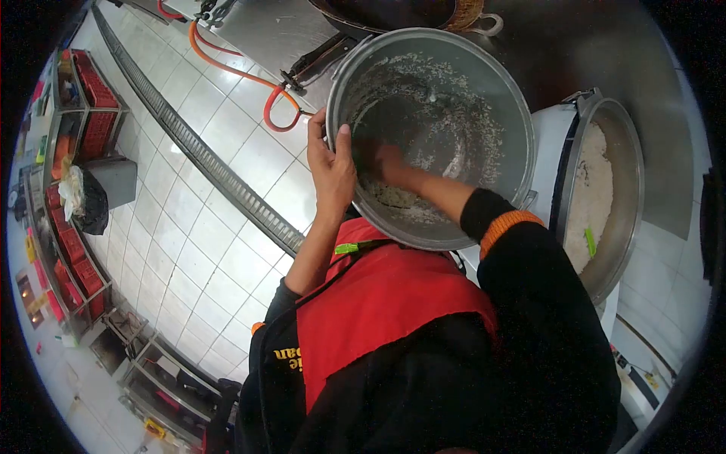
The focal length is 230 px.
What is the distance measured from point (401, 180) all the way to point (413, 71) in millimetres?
253

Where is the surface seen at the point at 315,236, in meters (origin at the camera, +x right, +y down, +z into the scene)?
(-0.062, 0.013, 0.297)

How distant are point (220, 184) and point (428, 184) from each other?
1.344 meters

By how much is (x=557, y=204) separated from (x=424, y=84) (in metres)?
0.398

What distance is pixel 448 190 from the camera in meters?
0.318

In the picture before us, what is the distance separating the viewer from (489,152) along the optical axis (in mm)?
433

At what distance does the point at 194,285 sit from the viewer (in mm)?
1346

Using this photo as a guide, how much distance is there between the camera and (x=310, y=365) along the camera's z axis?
17.8 centimetres

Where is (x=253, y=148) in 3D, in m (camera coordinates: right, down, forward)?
(-0.610, -0.432, 1.133)

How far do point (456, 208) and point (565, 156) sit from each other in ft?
0.695

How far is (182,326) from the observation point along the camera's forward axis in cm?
144.5

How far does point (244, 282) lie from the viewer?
4.403 feet

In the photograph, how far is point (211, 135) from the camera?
1.089m

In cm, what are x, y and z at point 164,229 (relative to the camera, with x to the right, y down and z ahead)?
(-144.4, 1.8, 122.1)

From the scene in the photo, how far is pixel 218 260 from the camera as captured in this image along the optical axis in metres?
1.319

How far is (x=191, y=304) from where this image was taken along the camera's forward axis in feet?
4.582
